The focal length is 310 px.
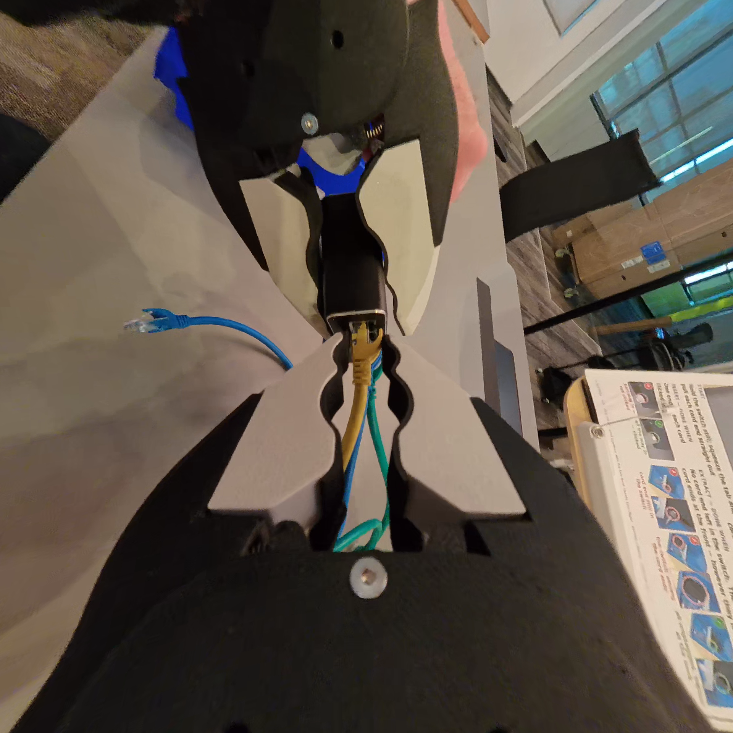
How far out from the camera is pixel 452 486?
6.8 cm

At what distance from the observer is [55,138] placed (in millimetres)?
836

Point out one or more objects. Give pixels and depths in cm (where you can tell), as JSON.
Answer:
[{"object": "green cord", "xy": [378, 456]}, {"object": "loose blue plug", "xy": [152, 320], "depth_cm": 22.1}, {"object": "blue bin", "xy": [170, 71]}, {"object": "blue cord", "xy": [351, 476]}, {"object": "yellow cord", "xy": [359, 381]}, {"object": "grey table", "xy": [99, 277], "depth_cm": 23.1}]

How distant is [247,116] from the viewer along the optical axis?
0.11 m

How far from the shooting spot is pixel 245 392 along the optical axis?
0.906ft

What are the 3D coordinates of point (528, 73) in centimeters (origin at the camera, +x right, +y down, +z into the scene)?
(207.5, -374.8, 392.9)

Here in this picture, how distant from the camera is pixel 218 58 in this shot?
0.323 ft

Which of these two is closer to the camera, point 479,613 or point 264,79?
point 479,613

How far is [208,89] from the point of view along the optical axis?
4.10 inches

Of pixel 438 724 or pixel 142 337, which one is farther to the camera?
pixel 142 337

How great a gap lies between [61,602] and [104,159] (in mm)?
320

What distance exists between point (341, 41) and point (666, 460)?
0.41 metres

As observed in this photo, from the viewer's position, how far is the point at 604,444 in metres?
0.29

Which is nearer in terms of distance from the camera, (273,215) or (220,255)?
(273,215)

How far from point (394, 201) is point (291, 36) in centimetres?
5.6

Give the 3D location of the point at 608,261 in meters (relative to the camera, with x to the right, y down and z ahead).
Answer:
(2.476, -1.075, 3.144)

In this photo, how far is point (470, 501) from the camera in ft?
0.21

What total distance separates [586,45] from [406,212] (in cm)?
568.6
